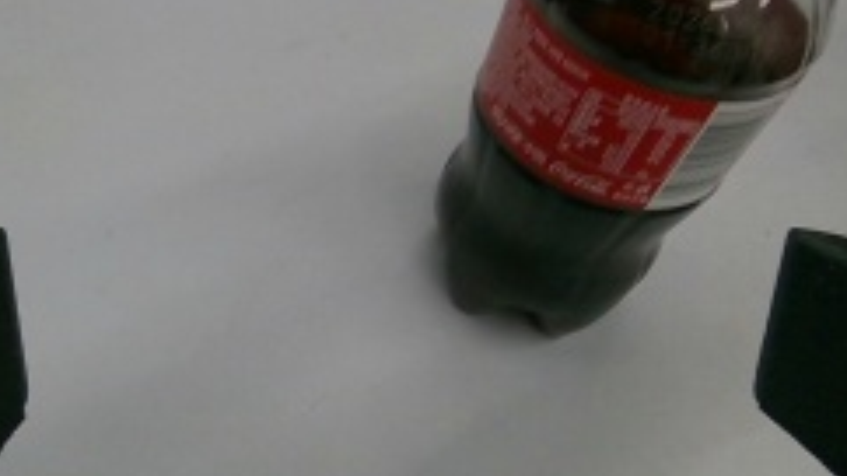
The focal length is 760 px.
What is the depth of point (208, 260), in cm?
22.5
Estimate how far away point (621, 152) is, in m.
0.157
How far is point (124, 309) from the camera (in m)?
0.213
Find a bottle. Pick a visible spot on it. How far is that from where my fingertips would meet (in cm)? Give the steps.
Where the fingertips would meet: pixel (404, 299), depth ≈ 11.4 cm
Bottle: pixel (663, 29), depth ≈ 14.2 cm
Forward = object depth - fingertip depth = 14.2 - 11.4 = 2.8 cm
Right of the fingertips ≈ 5.1 cm
Down from the fingertips ≈ -4.9 cm
Distance = √(forward² + right² + down²) = √(2.8² + 5.1² + (-4.9)²) = 7.6 cm
